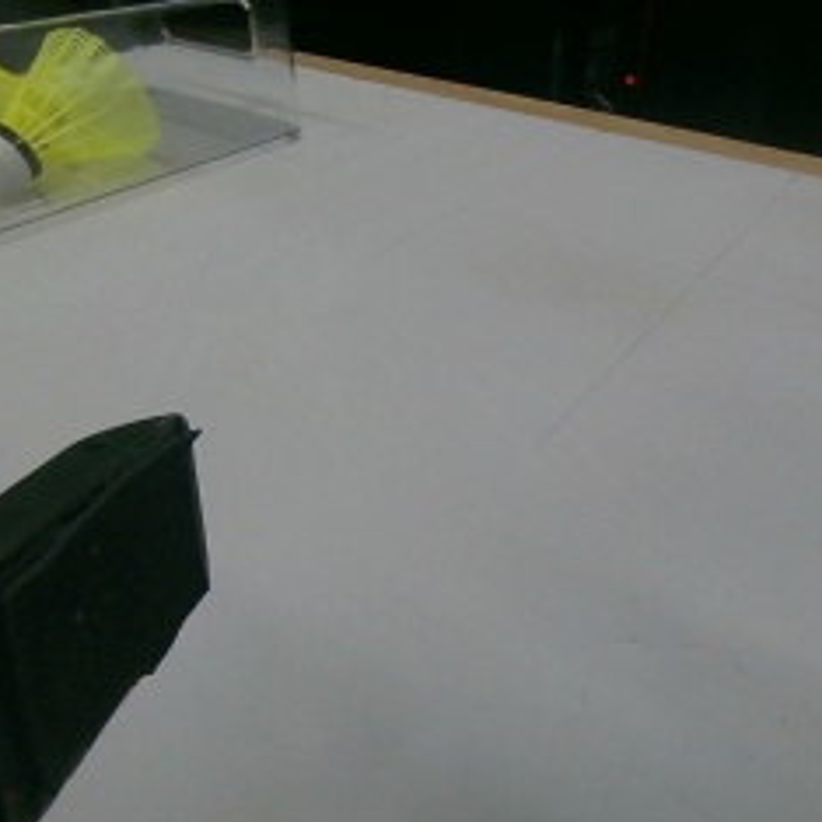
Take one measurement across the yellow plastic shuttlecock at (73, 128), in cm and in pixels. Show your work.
Actual size ≈ 6.6 cm
Endpoints: (37, 177), (124, 59)
Size in pixels = √((124 - 37)² + (177 - 59)²) = 147 px
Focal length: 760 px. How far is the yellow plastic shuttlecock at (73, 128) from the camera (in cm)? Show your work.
Distance = focal length × actual size / size in pixels = 760 × 6.6 / 147 = 34.1 cm
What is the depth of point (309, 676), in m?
0.158
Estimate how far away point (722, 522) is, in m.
0.199
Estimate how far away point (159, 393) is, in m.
0.234
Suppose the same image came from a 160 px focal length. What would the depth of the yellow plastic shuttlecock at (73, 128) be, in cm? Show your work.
Distance = focal length × actual size / size in pixels = 160 × 6.6 / 147 = 7.2 cm
